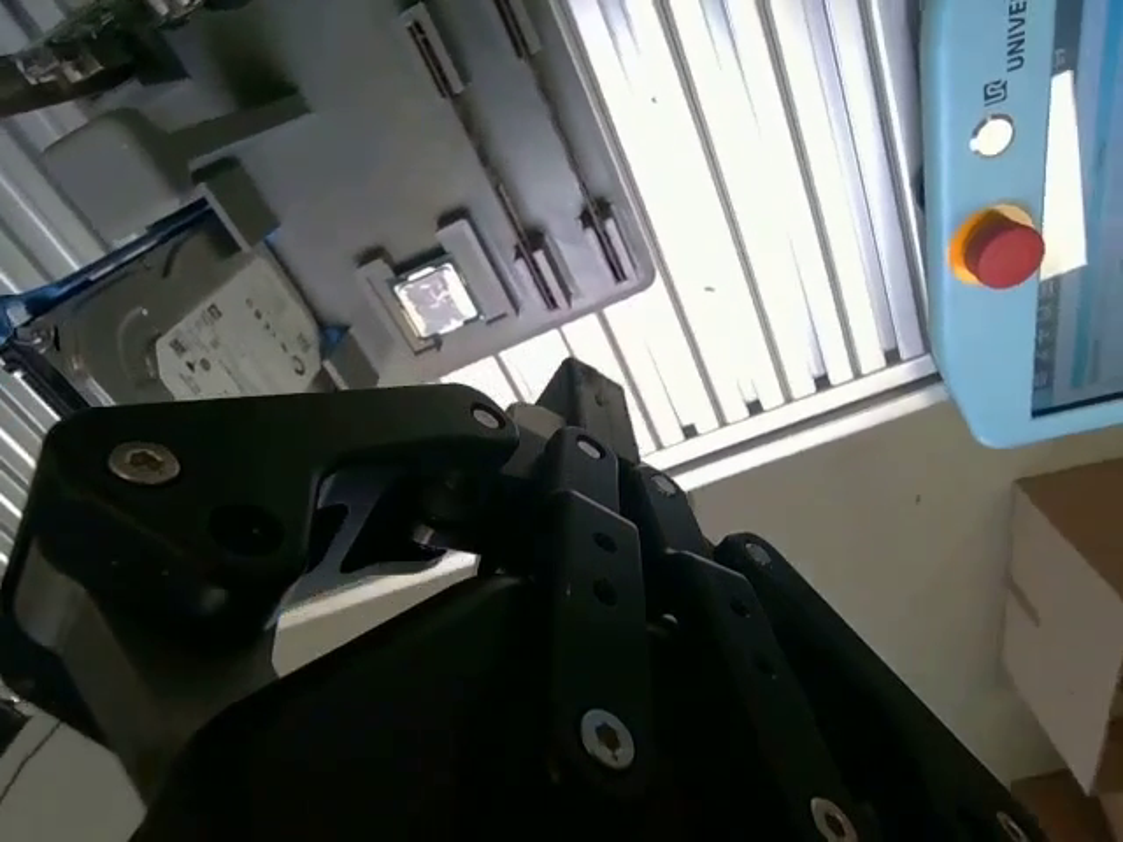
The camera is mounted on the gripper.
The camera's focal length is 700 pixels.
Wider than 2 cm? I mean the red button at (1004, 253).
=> Yes.
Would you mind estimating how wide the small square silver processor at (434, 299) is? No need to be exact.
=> Somewhere near 3 cm.
